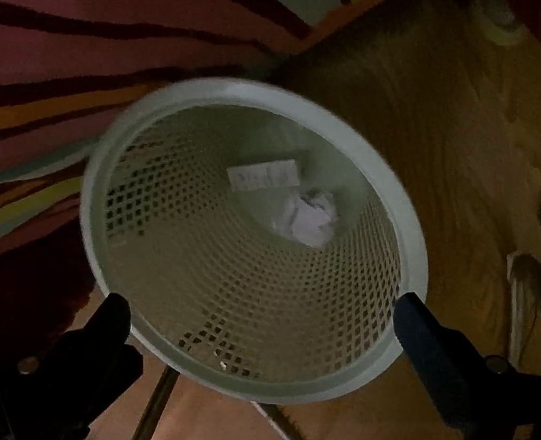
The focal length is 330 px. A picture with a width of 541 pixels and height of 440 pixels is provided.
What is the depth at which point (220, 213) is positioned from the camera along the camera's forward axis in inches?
15.26

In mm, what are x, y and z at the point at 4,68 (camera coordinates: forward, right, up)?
(69, -84, 47)

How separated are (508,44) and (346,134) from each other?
0.294 m

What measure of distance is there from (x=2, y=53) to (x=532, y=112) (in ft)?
1.473

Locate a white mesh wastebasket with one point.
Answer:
[412,239]

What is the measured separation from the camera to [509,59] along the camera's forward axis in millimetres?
263

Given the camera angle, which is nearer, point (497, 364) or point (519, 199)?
point (497, 364)

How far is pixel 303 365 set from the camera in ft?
0.820

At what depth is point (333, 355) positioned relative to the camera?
0.239 meters

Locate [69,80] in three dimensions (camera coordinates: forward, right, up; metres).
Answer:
(0.101, -0.078, 0.053)

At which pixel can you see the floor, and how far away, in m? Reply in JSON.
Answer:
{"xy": [444, 95], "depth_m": 0.311}

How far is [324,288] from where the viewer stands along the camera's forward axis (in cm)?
32.1

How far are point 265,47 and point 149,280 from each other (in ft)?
0.724

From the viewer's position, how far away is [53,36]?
0.073 metres

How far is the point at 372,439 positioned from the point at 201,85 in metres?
0.745

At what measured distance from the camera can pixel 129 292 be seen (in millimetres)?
265

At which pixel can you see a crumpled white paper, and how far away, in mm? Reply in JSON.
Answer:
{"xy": [311, 215], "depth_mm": 359}

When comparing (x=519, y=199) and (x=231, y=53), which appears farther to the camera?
(x=519, y=199)

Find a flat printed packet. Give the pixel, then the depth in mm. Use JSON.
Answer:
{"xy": [263, 175], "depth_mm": 363}

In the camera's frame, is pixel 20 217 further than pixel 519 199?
No

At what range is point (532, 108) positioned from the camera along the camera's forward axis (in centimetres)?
27.5
